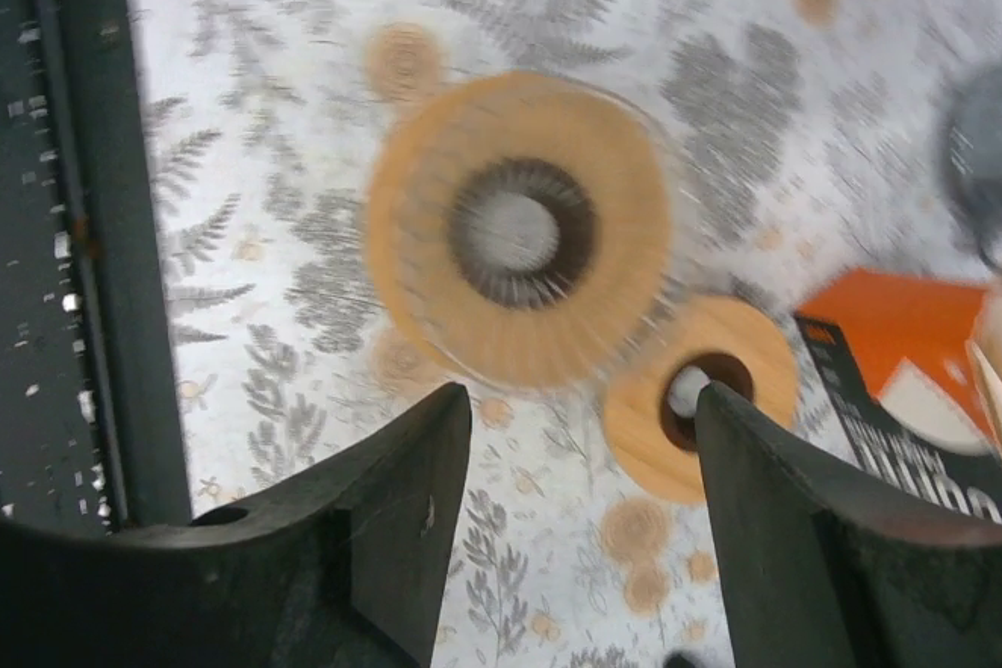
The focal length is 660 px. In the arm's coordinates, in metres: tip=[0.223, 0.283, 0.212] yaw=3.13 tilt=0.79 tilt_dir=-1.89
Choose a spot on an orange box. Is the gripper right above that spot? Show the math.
Orange box: at (884, 323)
Going straight down, the gripper lands at: (501, 326)
Gap right in the image ≈ 0.203 m
Gap up in the image ≈ -0.013 m
Image right, in the arm's axes = (cos(yaw), sin(yaw)) = (cos(3.13), sin(3.13)) = (-1.000, 0.012)
Image up, in the arm's axes = (-sin(yaw), cos(yaw)) = (-0.012, -1.000)
Move = gap right × image right + gap up × image up = 0.203 × (-1.000, 0.012) + (-0.013) × (-0.012, -1.000) = (-0.203, 0.015) m
Target = tip + move = (0.223, 0.283) + (-0.203, 0.015) = (0.020, 0.298) m
Length of the move = √((-0.203)² + 0.015²) = 0.204 m
Lined up (within 0.02 m)? 0.204 ≥ 0.02, so no
